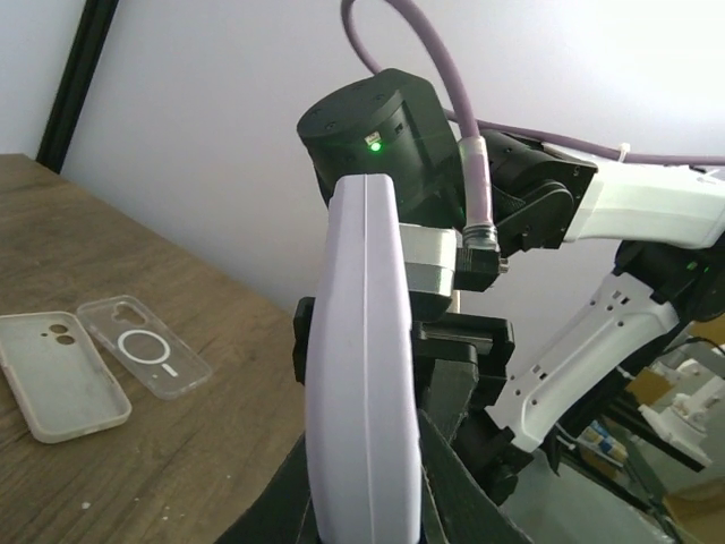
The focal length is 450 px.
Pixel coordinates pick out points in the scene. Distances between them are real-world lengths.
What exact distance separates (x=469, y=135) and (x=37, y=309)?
0.490 meters

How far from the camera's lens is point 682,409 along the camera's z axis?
1.295 meters

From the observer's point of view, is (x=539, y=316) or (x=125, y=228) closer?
(x=125, y=228)

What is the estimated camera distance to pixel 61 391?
39.3 cm

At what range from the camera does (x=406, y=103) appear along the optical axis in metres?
0.221

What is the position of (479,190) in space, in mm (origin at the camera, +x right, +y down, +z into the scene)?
(42, -31, 164)

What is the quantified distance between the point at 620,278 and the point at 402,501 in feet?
1.460

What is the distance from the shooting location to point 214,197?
2.514 ft

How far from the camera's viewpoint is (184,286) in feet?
2.115

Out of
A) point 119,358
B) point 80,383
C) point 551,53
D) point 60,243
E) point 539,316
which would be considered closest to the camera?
point 80,383

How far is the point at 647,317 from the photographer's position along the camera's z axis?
40.3cm

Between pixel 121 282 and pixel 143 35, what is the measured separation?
1.383ft

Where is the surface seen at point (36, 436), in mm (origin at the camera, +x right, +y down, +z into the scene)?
(-262, 127, 347)

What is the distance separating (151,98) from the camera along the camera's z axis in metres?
0.735

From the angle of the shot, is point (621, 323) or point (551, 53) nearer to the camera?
point (621, 323)

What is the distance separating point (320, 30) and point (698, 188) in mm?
566

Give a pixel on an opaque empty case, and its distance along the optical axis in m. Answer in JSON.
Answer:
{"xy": [62, 389], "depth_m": 0.396}

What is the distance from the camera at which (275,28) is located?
0.684 m
